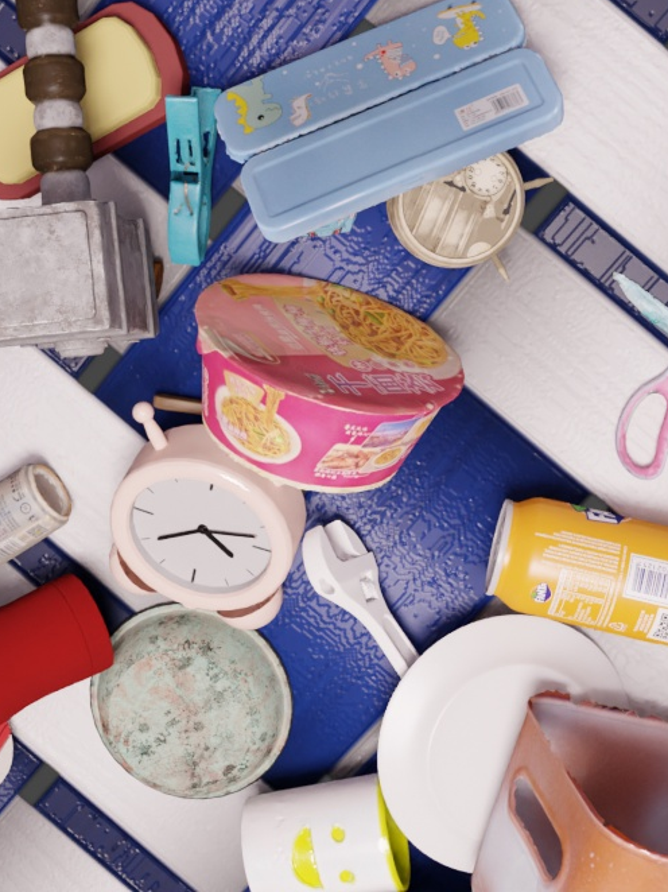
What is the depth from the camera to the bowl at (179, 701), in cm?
91.9
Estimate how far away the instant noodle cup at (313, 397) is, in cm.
80.7
